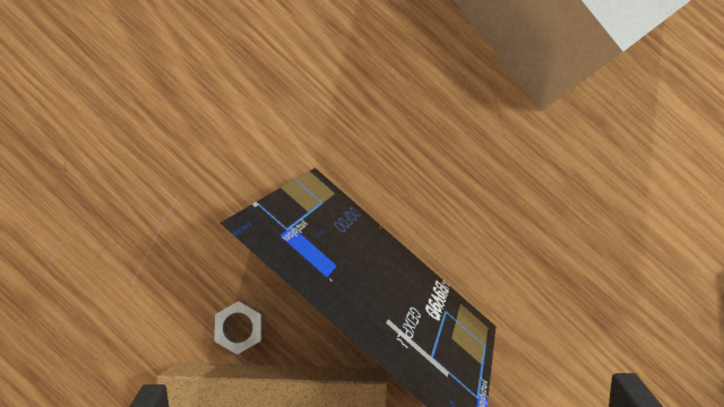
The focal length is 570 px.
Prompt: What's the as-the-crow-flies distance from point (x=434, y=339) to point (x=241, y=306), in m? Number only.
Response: 0.084

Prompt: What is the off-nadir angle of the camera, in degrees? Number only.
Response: 6

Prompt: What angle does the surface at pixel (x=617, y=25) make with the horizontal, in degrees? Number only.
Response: 0

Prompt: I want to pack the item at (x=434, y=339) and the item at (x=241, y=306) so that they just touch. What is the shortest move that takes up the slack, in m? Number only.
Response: 0.022

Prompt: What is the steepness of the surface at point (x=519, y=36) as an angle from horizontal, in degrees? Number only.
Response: 90

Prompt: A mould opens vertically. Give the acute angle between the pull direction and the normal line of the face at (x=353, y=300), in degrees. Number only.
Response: 62

